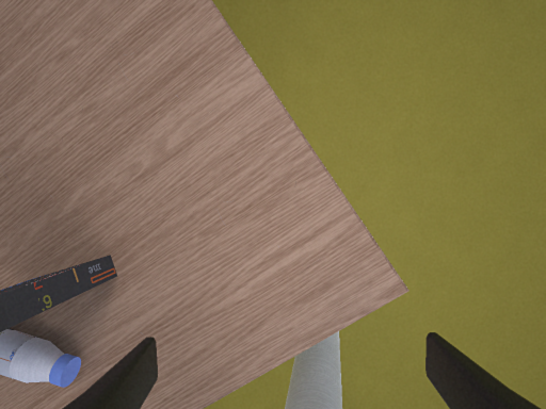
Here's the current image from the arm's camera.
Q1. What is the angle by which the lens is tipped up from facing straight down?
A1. 11°

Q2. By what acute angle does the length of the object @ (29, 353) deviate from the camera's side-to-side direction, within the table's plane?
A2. 12°

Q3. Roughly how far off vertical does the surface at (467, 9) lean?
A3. 90°

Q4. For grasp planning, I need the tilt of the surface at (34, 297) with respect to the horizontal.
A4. 90°

